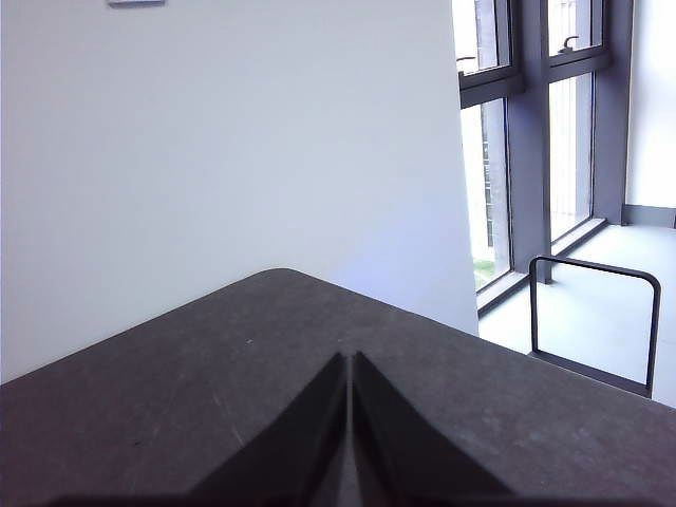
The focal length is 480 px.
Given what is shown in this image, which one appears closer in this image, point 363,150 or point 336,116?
point 336,116

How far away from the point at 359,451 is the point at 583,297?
2.568m

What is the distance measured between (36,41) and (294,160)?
446 mm

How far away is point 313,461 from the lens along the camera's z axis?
0.073 m

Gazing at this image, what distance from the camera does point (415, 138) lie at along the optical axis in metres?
1.165

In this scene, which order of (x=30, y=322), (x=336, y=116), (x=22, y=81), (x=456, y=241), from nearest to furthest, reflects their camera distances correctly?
(x=22, y=81)
(x=30, y=322)
(x=336, y=116)
(x=456, y=241)

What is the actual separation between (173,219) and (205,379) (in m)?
0.305

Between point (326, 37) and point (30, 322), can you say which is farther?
point (326, 37)

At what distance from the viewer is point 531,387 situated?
0.509 meters

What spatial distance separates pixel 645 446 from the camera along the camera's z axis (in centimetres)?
41.1

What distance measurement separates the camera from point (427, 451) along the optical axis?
0.077m

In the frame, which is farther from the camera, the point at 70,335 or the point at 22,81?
the point at 70,335

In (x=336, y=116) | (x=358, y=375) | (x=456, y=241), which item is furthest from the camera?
(x=456, y=241)

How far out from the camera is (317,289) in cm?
83.2

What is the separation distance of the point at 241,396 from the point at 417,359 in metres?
0.218

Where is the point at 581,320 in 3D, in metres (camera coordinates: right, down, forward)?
(1.072, 0.313, 2.199)

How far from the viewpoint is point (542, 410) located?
47.3 centimetres

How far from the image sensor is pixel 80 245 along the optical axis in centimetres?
71.6

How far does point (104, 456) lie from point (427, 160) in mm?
951

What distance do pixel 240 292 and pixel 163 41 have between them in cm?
42.7

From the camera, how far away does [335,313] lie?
739mm

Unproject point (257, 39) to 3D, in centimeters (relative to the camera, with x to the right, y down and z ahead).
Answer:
(-15.5, -36.7, 82.9)

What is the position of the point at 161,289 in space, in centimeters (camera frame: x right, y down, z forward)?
(-31.5, 6.4, 81.1)
